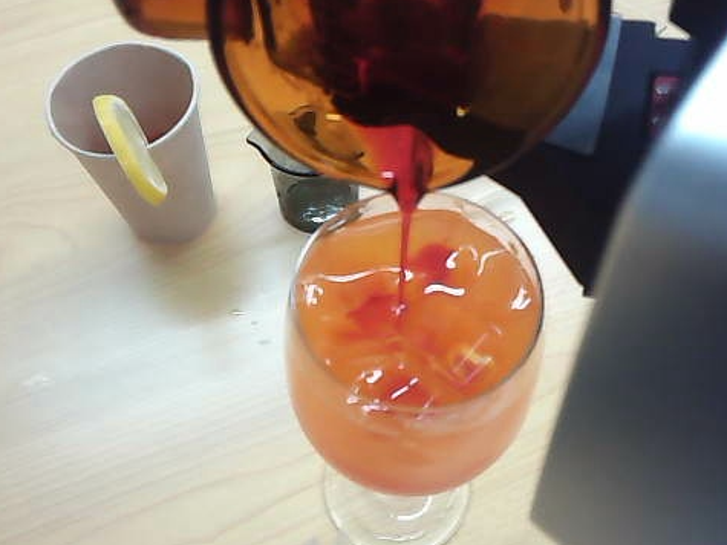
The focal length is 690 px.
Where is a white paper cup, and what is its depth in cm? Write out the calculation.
Location: (147, 75)
Edge pixels: (114, 45), (141, 238)
Size in pixels = sqrt((141 - 114)^2 + (238 - 45)^2) = 195 px
True size: about 10.5 cm
Depth = focal length * true size / size in pixels = 690 * 10.5 / 195 = 37.2 cm
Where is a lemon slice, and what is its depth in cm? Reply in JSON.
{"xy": [120, 126], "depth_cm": 30.2}
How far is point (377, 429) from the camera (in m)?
0.166
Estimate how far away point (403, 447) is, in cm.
17.0
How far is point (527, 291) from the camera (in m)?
0.172
